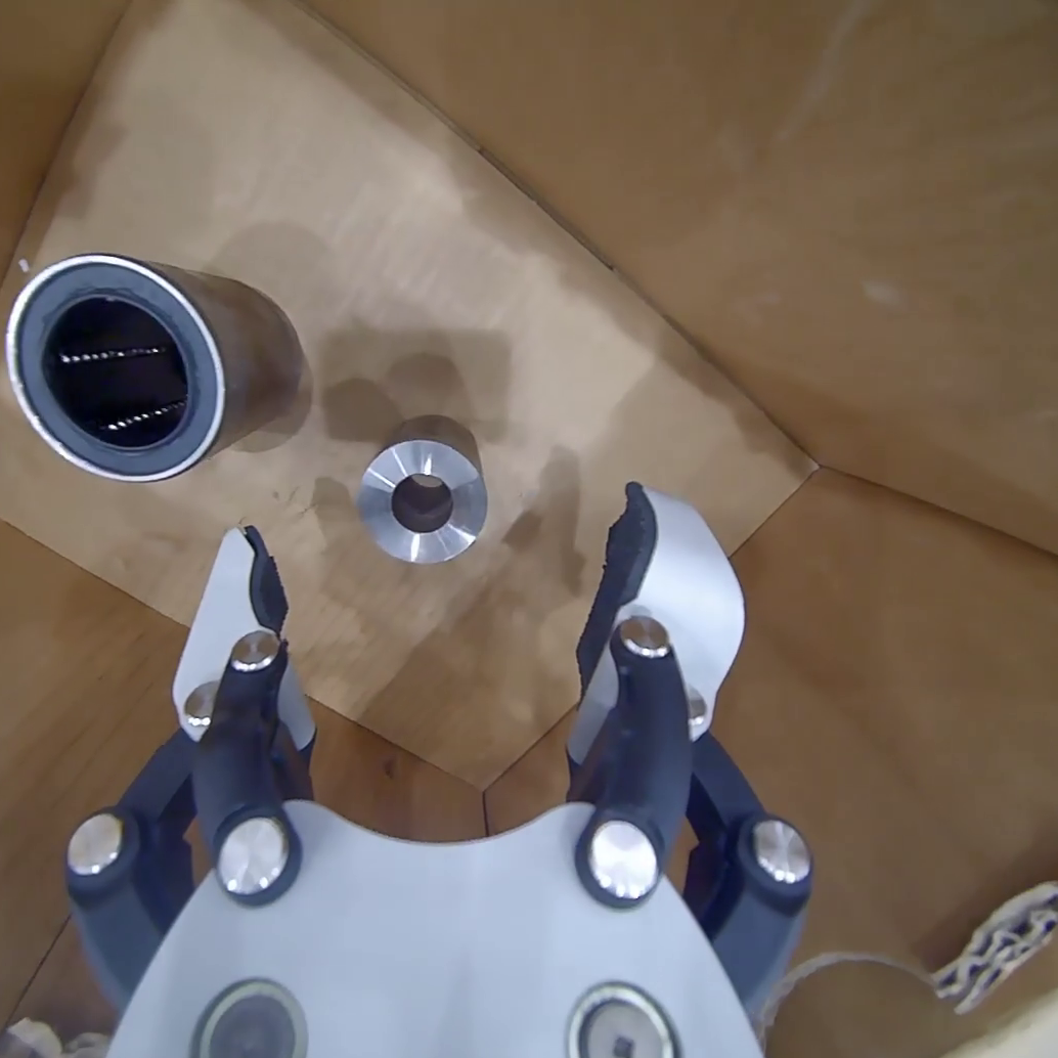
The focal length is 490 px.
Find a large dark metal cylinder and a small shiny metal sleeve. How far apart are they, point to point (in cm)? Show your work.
Large dark metal cylinder: pixel (128, 369), depth ≈ 13.3 cm
Small shiny metal sleeve: pixel (424, 490), depth ≈ 14.7 cm
Difference in the image plane ≈ 8.8 cm
Depth difference = 14.7 - 13.3 = 1.4 cm
Total distance = √(difference in the image plane² + depth difference²) = √(8.8² + 1.4²) = 8.9 cm
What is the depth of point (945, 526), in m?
0.13
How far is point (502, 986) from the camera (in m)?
0.05
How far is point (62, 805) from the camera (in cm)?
13.3
